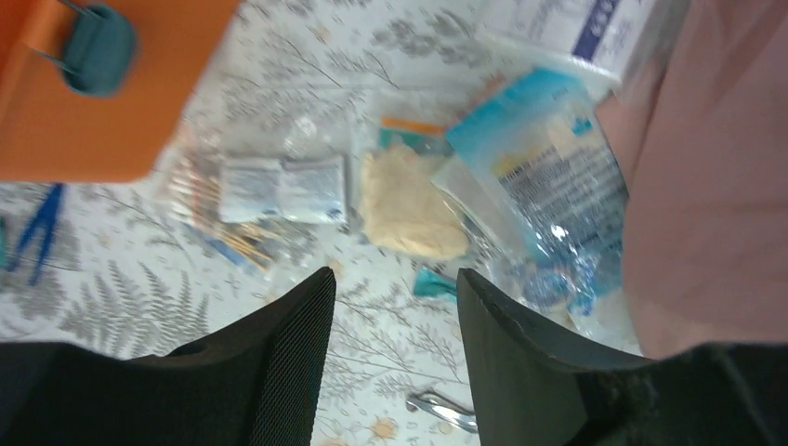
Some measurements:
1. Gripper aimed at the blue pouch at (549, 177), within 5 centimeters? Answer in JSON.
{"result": false}
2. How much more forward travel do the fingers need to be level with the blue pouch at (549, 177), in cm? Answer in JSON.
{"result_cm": 11.4}
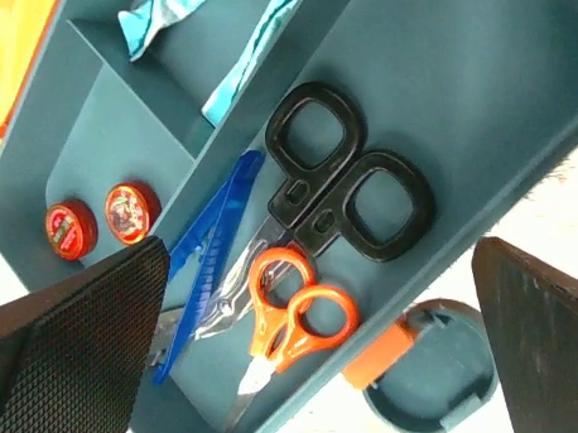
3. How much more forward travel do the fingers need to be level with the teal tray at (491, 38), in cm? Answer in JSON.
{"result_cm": 4.6}
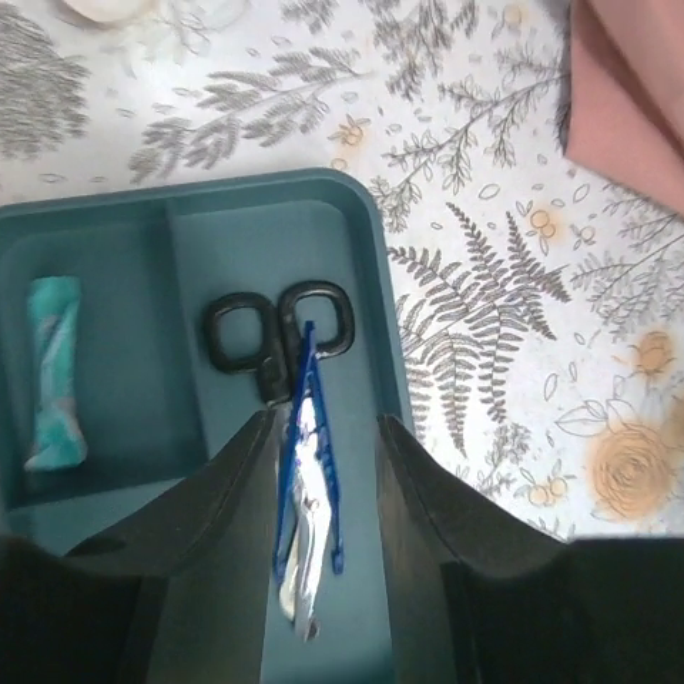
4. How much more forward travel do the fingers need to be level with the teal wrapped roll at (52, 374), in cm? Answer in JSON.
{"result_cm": 6.0}
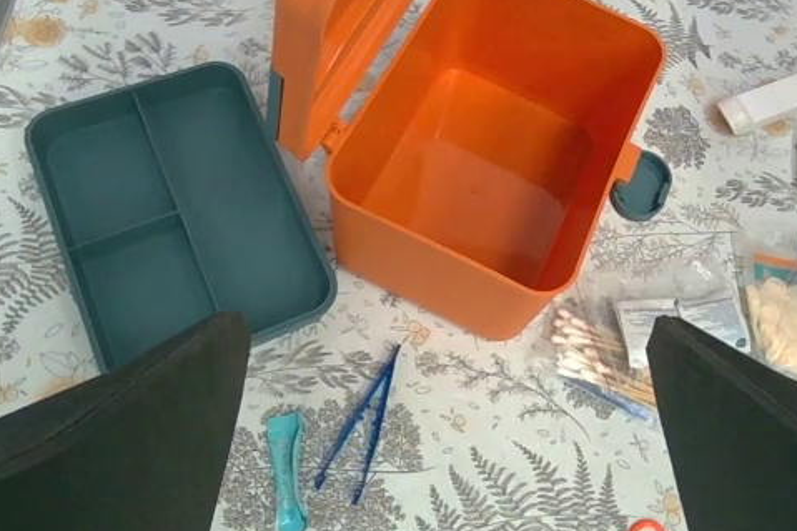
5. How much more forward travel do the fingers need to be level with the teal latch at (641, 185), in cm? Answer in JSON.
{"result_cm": 23.7}
